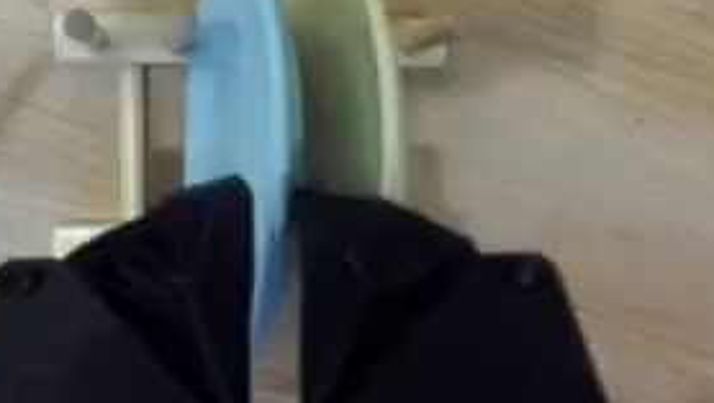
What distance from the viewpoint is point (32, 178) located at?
299 mm

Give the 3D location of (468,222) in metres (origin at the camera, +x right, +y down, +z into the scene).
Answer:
(0.038, 0.007, 0.329)

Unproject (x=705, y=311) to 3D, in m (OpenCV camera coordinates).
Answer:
(0.122, 0.038, 0.349)

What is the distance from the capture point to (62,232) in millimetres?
290

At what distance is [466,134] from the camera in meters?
0.327

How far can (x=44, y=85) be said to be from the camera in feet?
0.975

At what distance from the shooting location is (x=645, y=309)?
34.4 centimetres

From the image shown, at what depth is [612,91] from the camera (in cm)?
33.6

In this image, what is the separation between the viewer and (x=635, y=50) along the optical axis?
336 millimetres

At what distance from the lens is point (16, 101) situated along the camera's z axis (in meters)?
0.296

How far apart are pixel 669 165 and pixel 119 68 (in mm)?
194

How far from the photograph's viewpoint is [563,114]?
0.333 metres

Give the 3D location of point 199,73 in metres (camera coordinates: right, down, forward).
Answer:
(-0.048, -0.039, 0.280)
